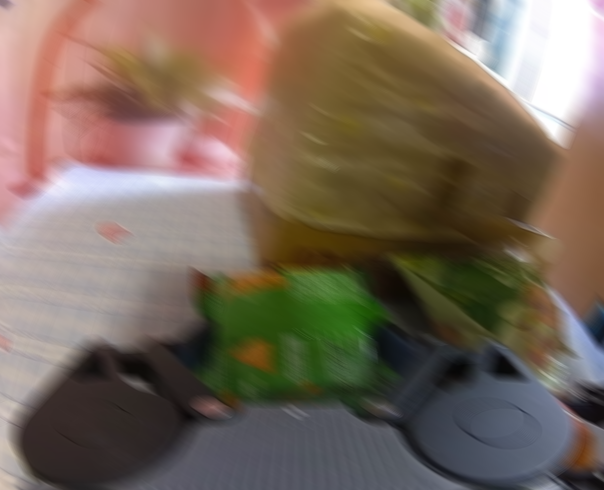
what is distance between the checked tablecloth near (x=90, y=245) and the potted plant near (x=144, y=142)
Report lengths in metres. 0.25
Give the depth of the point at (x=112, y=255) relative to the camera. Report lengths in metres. 0.21
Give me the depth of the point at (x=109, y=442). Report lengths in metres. 0.04
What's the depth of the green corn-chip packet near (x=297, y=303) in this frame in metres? 0.14
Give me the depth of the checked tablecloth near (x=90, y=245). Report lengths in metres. 0.21
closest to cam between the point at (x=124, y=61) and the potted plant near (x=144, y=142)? point at (x=124, y=61)
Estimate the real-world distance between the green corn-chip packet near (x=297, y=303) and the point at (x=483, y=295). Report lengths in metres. 0.13
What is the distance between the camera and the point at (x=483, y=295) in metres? 0.16
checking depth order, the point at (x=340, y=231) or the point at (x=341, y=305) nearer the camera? point at (x=341, y=305)
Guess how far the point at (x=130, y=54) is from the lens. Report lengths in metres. 0.30
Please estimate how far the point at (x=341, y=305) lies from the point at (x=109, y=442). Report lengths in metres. 0.12
